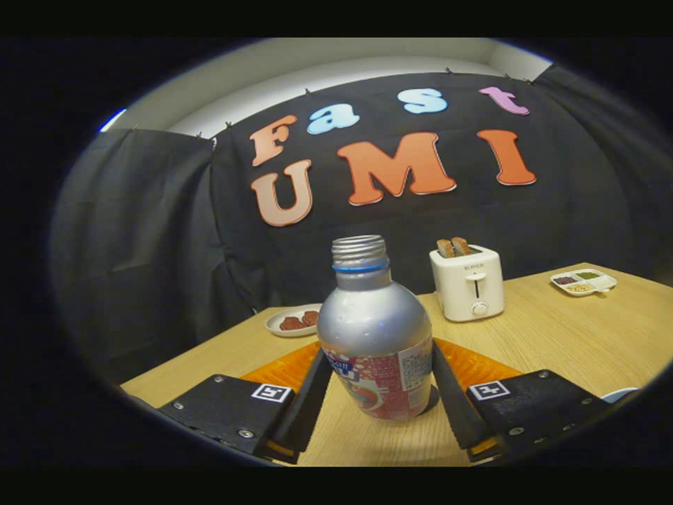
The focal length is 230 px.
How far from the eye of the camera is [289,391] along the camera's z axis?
75 millimetres

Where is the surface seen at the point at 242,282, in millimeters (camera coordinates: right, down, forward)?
(-524, 181, 1195)

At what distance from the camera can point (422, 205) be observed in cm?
76.0

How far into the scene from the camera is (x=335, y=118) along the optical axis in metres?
0.844

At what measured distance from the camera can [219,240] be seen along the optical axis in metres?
1.179

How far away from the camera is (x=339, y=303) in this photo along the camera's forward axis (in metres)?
0.113

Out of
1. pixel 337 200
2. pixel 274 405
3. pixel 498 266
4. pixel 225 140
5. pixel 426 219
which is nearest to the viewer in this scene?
pixel 274 405

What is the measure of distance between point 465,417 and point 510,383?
25mm

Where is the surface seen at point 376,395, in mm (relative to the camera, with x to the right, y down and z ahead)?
(20, 95, 107)

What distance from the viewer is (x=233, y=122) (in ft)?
3.738

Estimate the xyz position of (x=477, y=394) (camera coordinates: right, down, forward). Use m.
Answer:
(0.049, 0.060, 0.057)

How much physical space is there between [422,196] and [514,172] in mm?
366

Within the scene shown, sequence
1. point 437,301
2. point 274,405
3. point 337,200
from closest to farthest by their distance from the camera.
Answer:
point 274,405, point 437,301, point 337,200

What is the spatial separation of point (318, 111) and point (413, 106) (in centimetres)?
42.9

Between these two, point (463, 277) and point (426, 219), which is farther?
point (426, 219)

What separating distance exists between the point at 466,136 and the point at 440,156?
0.145 m

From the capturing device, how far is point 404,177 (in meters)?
0.769

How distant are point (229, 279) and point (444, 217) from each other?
3.662 feet

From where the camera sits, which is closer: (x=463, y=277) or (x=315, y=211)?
(x=463, y=277)

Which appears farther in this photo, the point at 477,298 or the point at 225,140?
the point at 225,140

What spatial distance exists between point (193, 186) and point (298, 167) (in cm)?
64.4

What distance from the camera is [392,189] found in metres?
0.797

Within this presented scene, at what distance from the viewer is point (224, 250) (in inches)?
46.79
